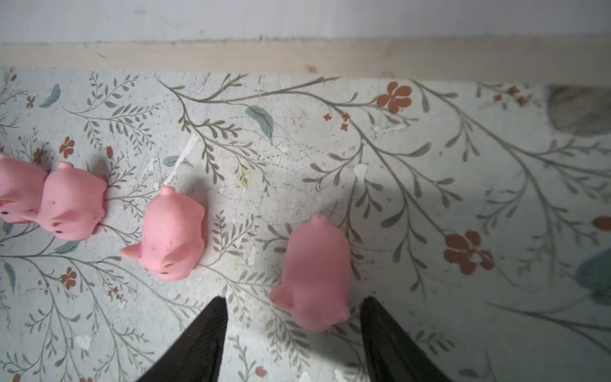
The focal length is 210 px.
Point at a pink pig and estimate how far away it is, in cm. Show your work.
Position in the image: (312, 292)
Edge pixels: (302, 327), (337, 228)
Span in the image = √((337 - 302)² + (327 - 228)²) = 105 px
Actual span ≈ 4.3 cm
Distance from the camera = focal length × actual span / span in the image = 210 × 4.3 / 105 = 8.6 cm
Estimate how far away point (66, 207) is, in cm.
13.5
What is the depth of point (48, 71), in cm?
18.7
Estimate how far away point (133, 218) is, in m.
0.149
